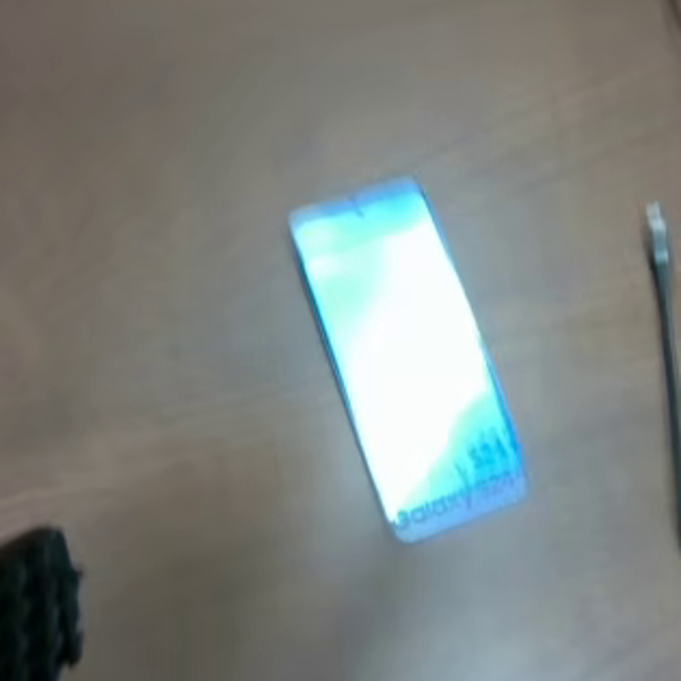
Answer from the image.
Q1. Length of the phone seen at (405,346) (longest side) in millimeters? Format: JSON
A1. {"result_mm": 181}

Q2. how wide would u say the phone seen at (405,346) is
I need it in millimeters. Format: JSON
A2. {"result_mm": 78}

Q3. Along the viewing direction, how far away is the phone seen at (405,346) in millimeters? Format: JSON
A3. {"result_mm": 364}

